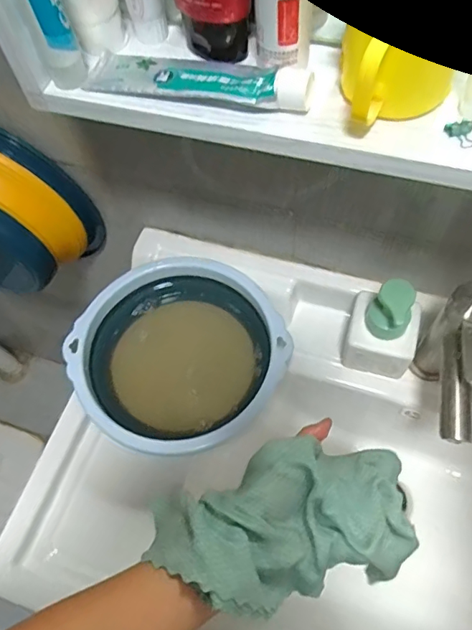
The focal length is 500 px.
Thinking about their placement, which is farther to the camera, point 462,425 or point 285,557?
point 462,425

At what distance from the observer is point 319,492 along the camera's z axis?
0.39m

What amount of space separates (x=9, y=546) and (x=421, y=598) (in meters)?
0.52

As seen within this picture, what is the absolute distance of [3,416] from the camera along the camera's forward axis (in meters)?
1.54

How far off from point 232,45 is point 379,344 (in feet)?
1.14

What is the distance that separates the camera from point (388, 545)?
401mm

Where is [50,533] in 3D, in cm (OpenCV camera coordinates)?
(-20.7, 24.4, 56.2)

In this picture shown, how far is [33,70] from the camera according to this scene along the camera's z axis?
36.5 centimetres

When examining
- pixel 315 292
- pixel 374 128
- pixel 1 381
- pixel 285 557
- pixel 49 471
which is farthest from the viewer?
pixel 1 381

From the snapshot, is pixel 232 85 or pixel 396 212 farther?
pixel 396 212

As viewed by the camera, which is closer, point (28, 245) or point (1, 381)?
point (28, 245)

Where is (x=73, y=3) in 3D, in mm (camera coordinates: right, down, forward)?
(-116, -221, 354)

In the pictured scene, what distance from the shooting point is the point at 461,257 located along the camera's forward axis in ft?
1.92

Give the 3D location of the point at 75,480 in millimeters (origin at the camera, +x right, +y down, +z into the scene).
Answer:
(-189, 195, 591)

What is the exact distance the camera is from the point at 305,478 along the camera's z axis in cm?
39.2

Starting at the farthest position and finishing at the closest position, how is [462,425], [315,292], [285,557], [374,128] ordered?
[315,292]
[462,425]
[285,557]
[374,128]

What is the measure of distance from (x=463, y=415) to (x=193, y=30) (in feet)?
1.34

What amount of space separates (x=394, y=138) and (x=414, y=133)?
1.3 centimetres

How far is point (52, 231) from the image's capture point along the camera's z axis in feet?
2.22

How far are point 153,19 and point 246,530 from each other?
0.39 metres

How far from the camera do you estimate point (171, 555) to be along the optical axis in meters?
0.35

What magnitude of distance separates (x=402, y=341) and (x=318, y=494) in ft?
0.79

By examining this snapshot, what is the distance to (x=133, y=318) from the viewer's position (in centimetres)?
63.9
